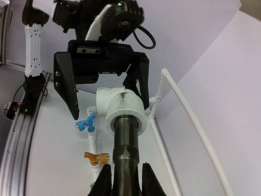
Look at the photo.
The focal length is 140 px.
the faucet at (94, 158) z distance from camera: 16 in
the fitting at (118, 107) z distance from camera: 5 in
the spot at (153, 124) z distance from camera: 35 in
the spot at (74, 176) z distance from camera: 17 in
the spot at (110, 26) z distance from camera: 6 in
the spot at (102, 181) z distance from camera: 3 in
